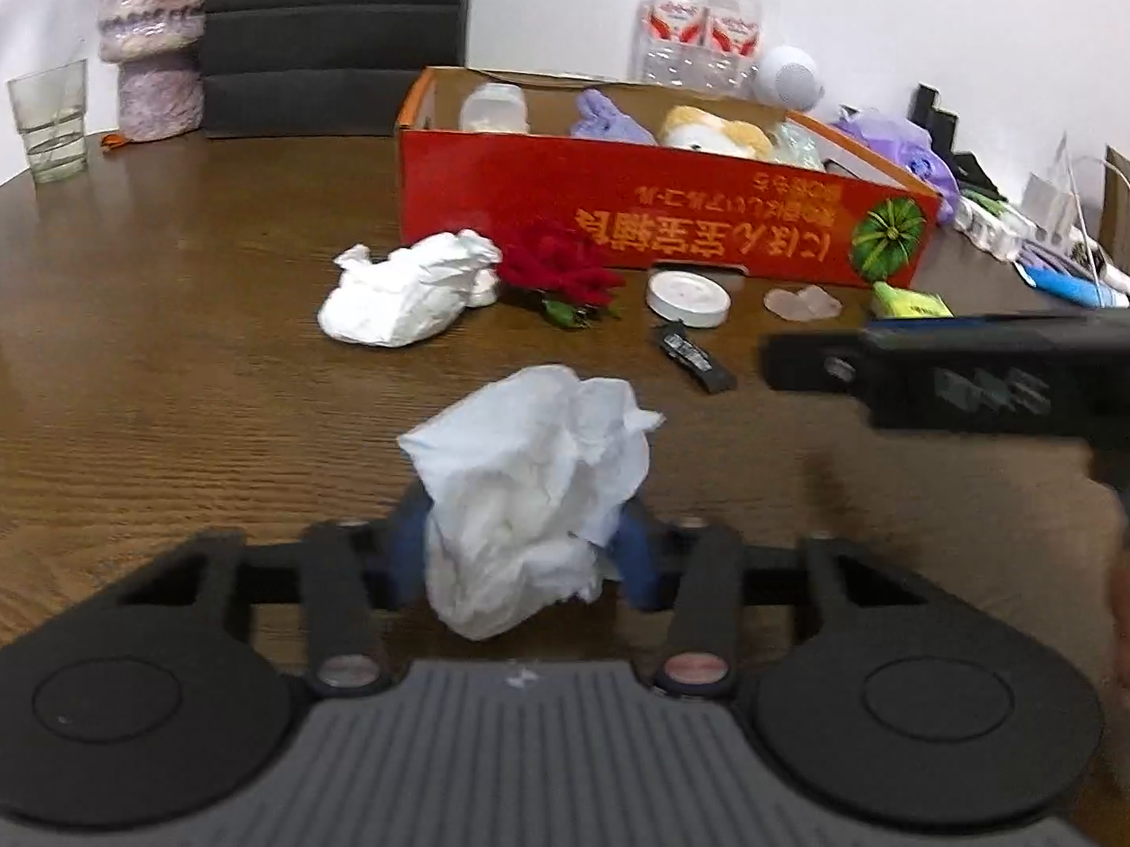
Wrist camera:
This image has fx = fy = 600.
Q1. A rangefinder aimed at the dark red rose at (547, 257) accidentally measured the white tissue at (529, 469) instead. Is the resulting reading for the dark red rose at (547, 257) too high or too low?
A1. too low

Q2. If you set aside whichever of the dark red rose at (547, 257) and the white tissue is farther from the camera, is the dark red rose at (547, 257) what remains?
A2. no

